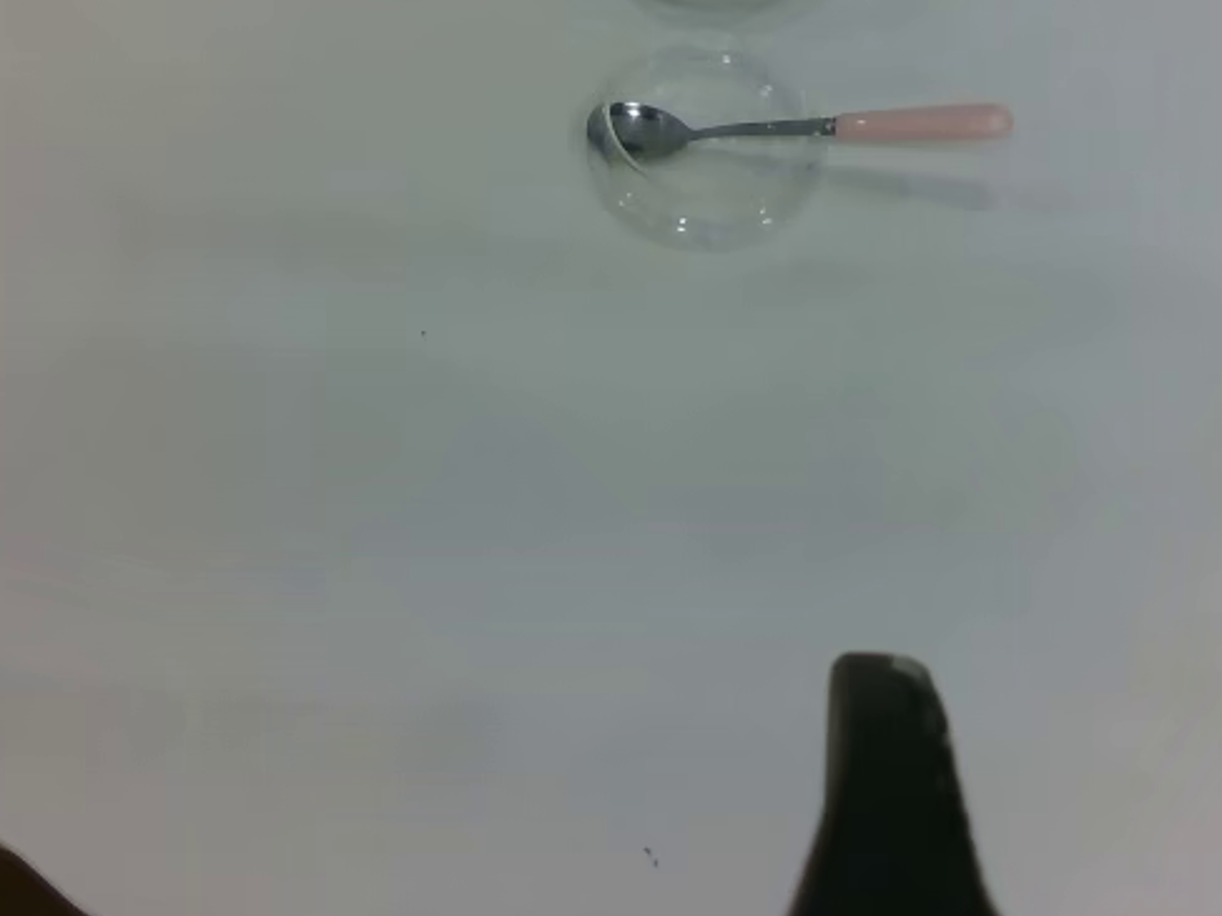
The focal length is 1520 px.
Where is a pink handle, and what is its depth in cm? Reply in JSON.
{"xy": [939, 124], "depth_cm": 52.5}
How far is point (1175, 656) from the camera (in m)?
0.474
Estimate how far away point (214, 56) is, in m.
0.563
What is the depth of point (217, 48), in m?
0.565
